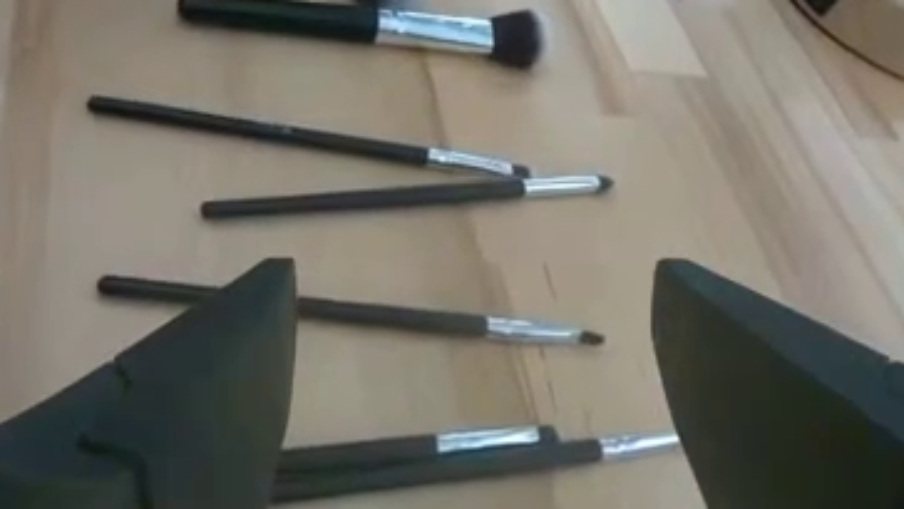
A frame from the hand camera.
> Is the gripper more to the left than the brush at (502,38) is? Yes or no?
yes
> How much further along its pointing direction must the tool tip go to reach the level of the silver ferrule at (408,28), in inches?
Still 7.7 in.
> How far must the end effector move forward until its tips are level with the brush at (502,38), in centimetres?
About 20.9 cm, forward only.
